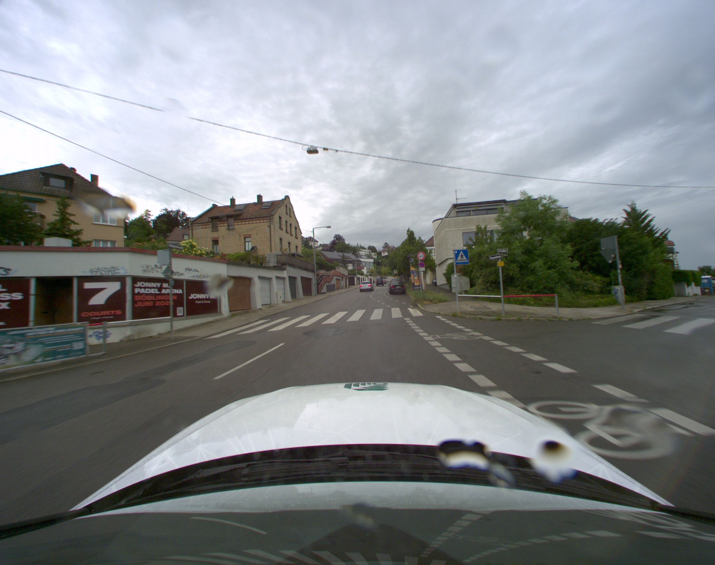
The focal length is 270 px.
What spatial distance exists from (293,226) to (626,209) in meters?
44.3

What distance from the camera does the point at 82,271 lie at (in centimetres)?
970

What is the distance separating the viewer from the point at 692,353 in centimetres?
514

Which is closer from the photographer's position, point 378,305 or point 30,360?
point 30,360

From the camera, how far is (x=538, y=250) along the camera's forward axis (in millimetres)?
17408

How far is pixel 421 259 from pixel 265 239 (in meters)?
23.2

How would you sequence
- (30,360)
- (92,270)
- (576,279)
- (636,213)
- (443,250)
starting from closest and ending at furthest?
(30,360)
(92,270)
(576,279)
(443,250)
(636,213)

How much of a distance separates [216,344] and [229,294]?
31.2ft

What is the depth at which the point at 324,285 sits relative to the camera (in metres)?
38.6

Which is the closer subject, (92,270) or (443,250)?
(92,270)

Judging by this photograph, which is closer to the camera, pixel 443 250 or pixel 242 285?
pixel 242 285

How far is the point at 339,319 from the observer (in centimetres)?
1212

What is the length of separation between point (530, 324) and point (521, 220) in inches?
387

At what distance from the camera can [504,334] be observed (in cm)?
786

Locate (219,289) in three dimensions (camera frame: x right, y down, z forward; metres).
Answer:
(-8.35, 0.51, 15.62)

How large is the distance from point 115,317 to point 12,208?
359 inches

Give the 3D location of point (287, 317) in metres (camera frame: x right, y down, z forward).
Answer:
(-4.12, 1.98, 14.64)

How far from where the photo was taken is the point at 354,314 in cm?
1364

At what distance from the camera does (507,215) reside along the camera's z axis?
17405 mm

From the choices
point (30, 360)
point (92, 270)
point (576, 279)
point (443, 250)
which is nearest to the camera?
point (30, 360)

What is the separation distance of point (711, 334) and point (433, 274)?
37391 millimetres

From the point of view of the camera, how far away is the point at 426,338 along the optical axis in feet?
24.5

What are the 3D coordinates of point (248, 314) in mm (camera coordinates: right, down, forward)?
(-7094, 2042, 16720)
